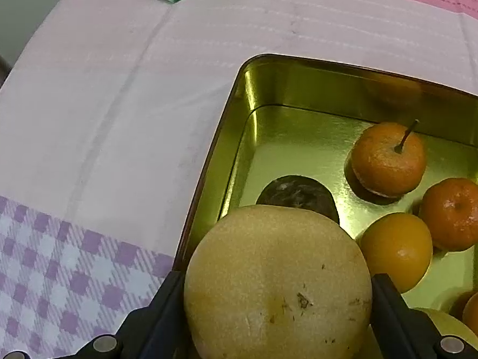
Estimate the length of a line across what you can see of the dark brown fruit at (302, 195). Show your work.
Physical span ≈ 3.5 cm
Edge pixels: (265, 186), (335, 204)
Span in the image = √((335 − 265)² + (204 − 186)²) = 72 px
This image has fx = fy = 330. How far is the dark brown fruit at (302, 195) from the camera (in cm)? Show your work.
Depth = focal length × physical span / span in the image = 330 × 3.5 / 72 = 16.0 cm
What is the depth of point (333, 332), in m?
0.090
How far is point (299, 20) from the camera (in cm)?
22.1
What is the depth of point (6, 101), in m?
0.214
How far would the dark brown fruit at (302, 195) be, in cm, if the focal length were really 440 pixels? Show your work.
Depth = focal length × physical span / span in the image = 440 × 3.5 / 72 = 21.4 cm
